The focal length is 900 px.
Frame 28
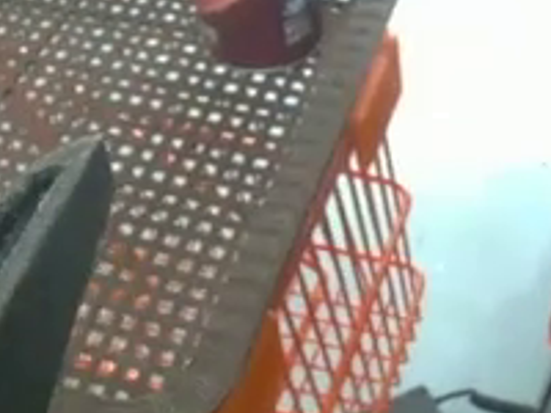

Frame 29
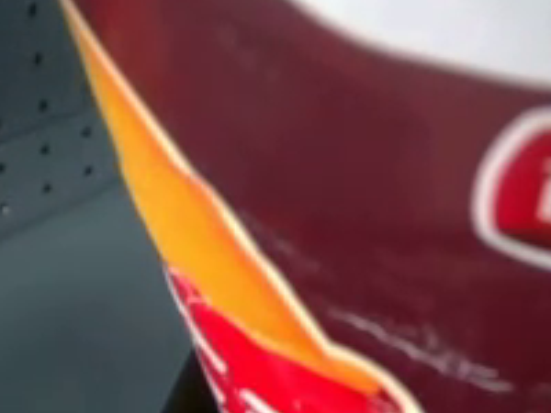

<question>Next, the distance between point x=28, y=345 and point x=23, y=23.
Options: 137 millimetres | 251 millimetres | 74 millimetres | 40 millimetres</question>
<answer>137 millimetres</answer>
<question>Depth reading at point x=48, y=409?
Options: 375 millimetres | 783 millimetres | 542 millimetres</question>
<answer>375 millimetres</answer>
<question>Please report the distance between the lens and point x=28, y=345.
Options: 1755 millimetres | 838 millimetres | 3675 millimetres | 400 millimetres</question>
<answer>400 millimetres</answer>
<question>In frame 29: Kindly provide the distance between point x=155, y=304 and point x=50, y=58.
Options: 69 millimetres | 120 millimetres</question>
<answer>120 millimetres</answer>
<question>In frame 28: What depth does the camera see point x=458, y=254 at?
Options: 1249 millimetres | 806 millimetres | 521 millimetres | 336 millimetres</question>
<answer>1249 millimetres</answer>
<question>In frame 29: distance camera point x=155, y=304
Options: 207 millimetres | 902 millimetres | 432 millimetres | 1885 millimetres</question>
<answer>432 millimetres</answer>
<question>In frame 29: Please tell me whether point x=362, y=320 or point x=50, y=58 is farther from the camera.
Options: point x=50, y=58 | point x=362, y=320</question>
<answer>point x=50, y=58</answer>
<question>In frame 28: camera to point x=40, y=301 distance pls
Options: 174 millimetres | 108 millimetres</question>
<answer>108 millimetres</answer>
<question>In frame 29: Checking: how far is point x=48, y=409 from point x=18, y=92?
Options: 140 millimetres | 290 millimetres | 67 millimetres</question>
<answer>140 millimetres</answer>
